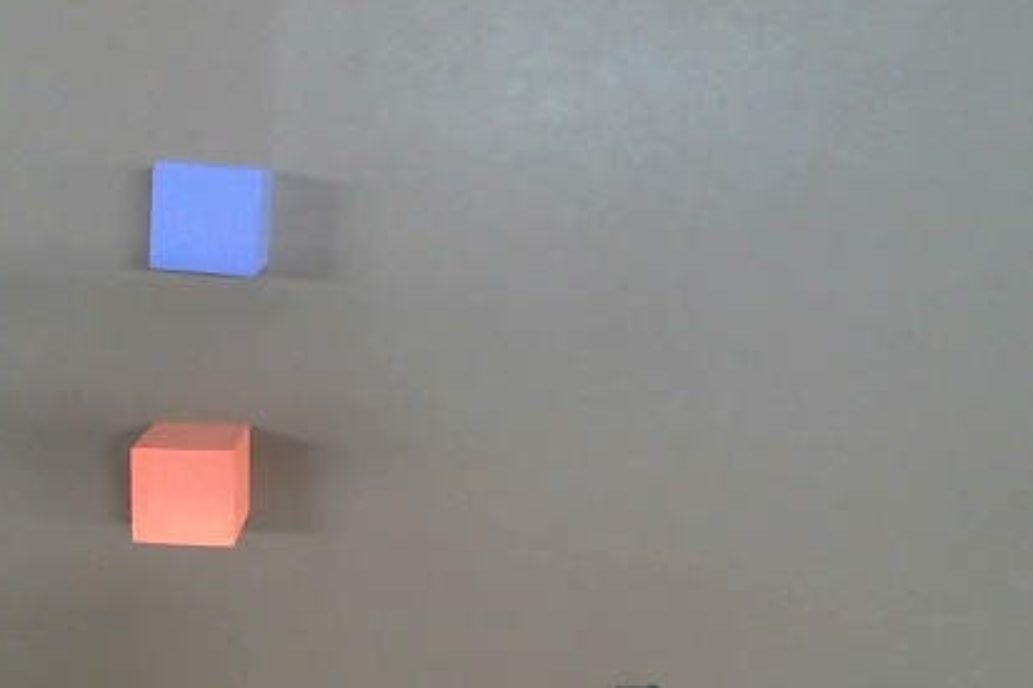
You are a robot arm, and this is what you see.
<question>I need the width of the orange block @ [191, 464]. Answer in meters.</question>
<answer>0.070 meters</answer>
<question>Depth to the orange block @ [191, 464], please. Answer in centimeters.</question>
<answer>57.9 centimeters</answer>
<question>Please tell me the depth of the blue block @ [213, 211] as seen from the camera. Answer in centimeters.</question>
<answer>54.7 centimeters</answer>
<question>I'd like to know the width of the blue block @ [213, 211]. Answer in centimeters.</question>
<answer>6.7 centimeters</answer>
